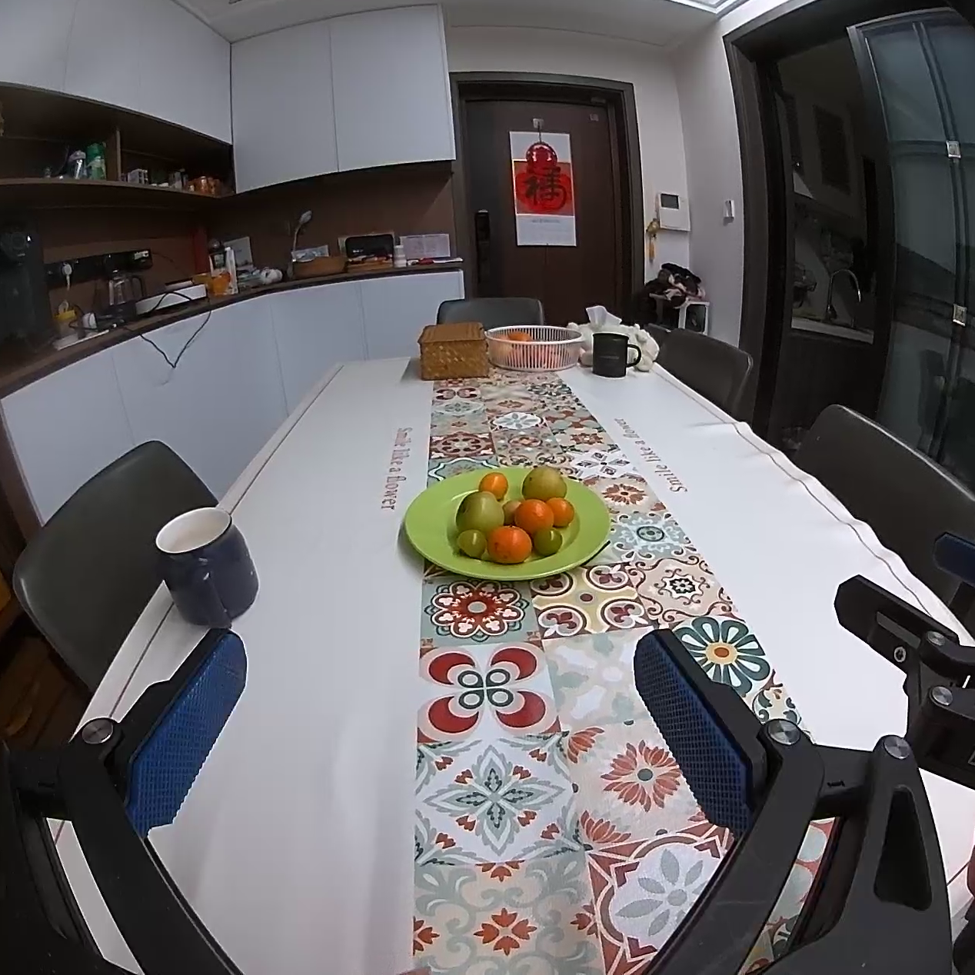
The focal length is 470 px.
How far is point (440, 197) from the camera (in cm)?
197.4
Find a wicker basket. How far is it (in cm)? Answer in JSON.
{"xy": [451, 348], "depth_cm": 103.3}
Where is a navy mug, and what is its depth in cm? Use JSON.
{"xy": [207, 570], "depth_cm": 36.2}
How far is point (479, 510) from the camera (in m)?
0.462
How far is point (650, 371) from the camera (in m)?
1.079
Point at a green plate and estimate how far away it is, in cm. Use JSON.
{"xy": [430, 528], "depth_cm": 49.7}
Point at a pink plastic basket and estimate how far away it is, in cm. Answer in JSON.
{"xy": [554, 348], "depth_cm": 105.0}
